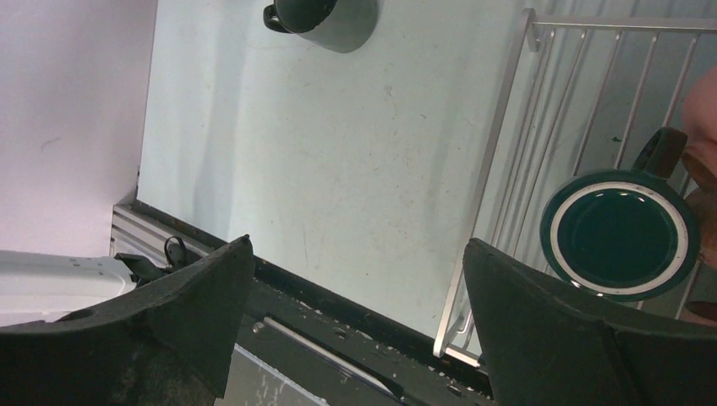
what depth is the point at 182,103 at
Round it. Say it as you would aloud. Sixty-three centimetres
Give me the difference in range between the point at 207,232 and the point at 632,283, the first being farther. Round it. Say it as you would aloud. Forty centimetres
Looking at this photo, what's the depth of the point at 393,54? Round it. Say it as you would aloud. Forty-two centimetres
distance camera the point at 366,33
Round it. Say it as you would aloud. Forty-three centimetres
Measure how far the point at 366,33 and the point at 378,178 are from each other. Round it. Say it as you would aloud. Seventeen centimetres
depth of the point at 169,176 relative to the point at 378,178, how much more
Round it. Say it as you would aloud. Twenty-two centimetres
